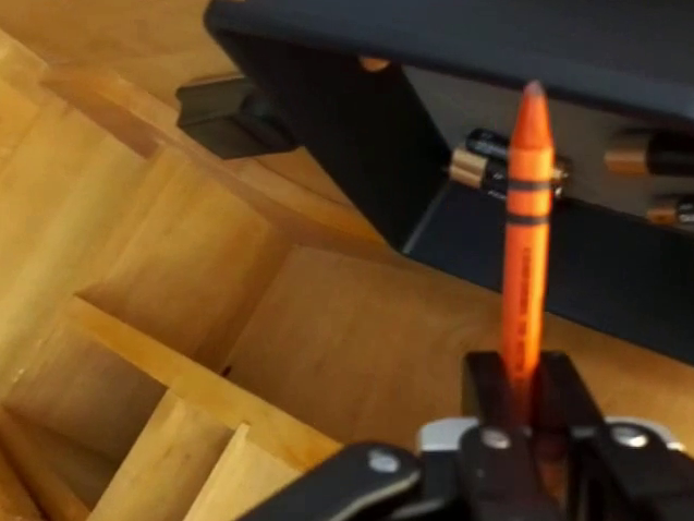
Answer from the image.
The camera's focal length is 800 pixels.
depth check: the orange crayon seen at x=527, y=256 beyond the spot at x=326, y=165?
no
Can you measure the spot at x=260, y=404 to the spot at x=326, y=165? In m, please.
0.107
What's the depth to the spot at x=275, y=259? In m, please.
0.667
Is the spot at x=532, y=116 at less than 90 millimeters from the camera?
no
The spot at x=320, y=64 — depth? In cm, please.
28.8
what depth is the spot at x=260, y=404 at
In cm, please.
34.5
